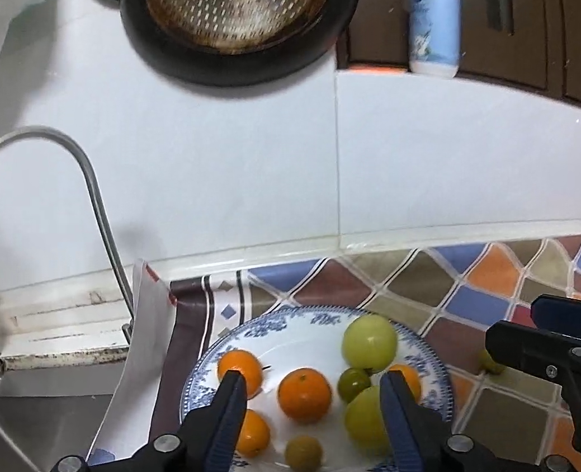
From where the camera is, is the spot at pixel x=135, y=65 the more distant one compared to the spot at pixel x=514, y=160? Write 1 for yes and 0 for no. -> 0
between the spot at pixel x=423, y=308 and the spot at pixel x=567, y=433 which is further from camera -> the spot at pixel x=423, y=308
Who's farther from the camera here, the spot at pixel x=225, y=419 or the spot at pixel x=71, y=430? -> the spot at pixel x=71, y=430
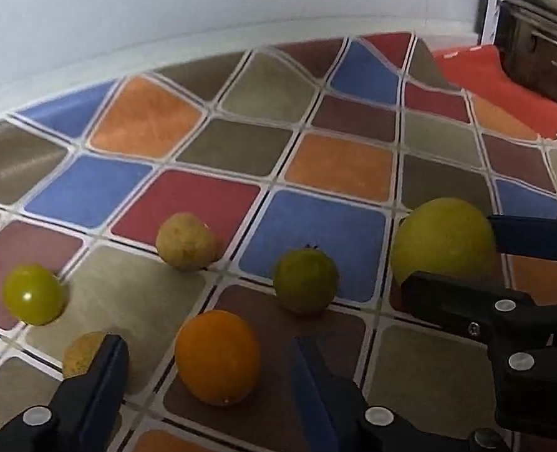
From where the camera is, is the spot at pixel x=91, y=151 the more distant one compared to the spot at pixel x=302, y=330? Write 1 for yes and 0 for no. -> 1
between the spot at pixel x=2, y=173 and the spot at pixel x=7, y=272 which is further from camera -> the spot at pixel x=2, y=173
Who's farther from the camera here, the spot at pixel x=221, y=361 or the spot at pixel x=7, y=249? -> the spot at pixel x=7, y=249
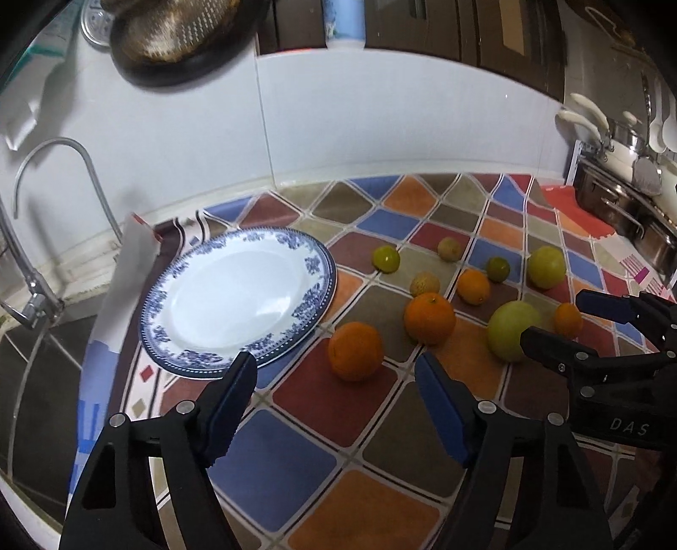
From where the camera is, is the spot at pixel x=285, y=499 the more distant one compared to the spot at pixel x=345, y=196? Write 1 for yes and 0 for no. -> 0
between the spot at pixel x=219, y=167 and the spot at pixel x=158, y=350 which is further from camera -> the spot at pixel x=219, y=167
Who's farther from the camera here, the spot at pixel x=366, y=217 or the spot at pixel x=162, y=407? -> the spot at pixel x=366, y=217
